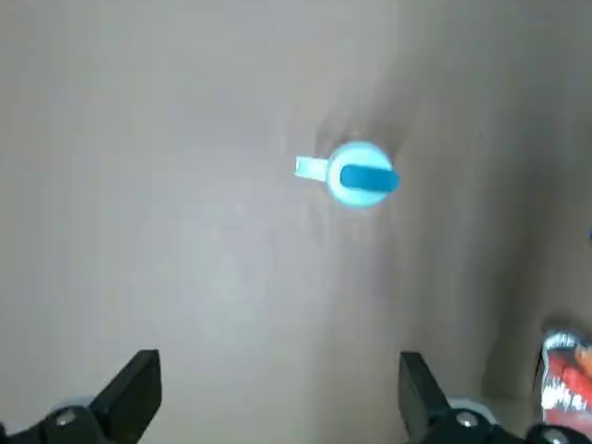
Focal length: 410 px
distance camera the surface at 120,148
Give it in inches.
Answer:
23.0 in from the camera.
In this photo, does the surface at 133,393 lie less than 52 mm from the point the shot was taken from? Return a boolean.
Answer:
false
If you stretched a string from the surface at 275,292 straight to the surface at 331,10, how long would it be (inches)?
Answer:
Straight line: 15.6 in.
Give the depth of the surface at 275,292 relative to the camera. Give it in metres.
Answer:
It's 0.598 m away.
